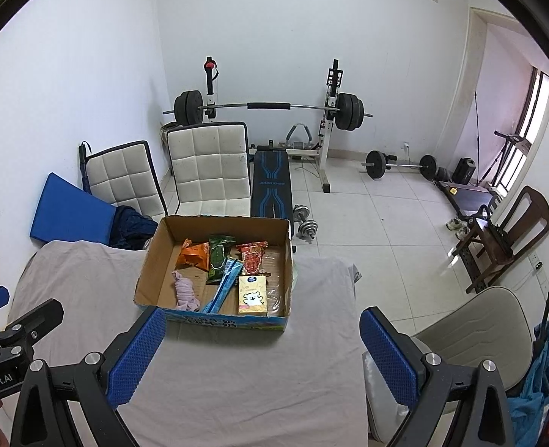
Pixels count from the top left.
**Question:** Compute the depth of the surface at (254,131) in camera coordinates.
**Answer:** around 211.5cm

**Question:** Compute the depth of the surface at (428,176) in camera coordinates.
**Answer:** around 225.8cm

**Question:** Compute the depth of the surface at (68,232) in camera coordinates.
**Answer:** around 70.9cm

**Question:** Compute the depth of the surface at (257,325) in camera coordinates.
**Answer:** around 46.2cm

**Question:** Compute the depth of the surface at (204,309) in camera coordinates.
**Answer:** around 50.5cm

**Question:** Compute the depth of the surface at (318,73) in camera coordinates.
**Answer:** around 171.3cm

